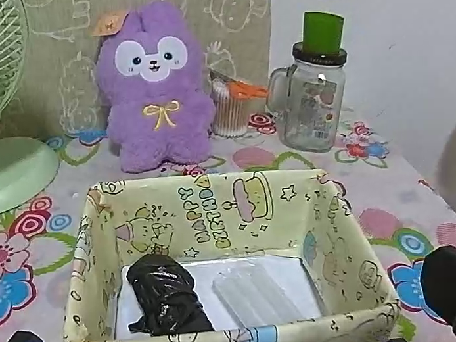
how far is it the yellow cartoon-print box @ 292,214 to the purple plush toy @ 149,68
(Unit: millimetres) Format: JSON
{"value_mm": 261}
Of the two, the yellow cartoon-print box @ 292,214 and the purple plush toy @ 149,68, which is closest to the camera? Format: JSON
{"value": "yellow cartoon-print box"}
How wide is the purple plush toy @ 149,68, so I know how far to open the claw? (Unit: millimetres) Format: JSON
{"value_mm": 127}
